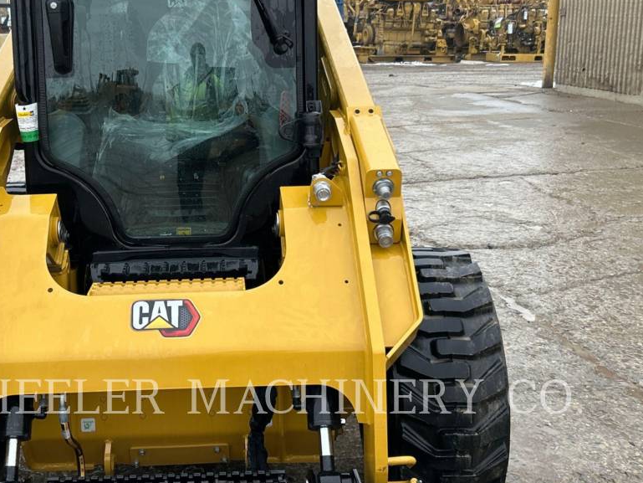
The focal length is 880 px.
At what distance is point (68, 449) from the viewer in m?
2.95

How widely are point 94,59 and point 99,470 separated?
148 centimetres

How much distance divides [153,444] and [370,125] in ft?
4.27

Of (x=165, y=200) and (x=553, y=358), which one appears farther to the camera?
(x=553, y=358)

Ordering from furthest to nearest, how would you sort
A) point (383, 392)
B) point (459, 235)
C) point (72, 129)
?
1. point (459, 235)
2. point (72, 129)
3. point (383, 392)

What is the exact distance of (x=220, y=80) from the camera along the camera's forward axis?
3.21 metres

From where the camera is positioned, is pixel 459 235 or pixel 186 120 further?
pixel 459 235

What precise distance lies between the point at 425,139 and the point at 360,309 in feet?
31.7

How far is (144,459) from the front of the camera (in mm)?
2954

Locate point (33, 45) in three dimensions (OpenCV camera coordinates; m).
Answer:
(-1.04, -0.71, 3.08)

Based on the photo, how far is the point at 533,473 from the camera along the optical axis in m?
3.71

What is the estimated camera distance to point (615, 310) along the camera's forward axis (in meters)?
5.57

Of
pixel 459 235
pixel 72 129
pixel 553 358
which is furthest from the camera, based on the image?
pixel 459 235

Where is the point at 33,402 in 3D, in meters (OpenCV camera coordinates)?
(-0.89, 0.50, 2.72)

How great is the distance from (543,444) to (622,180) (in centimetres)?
602

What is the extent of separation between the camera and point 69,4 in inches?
118

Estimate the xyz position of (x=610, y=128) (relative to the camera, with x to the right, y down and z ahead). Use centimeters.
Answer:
(411, -163, 1302)

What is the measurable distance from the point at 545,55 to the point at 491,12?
9720 millimetres

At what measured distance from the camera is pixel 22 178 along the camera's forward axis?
8952 mm

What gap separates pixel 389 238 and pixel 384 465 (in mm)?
703

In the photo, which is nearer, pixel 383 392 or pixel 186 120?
pixel 383 392

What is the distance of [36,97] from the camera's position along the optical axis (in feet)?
10.3

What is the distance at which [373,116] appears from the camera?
3.16 meters
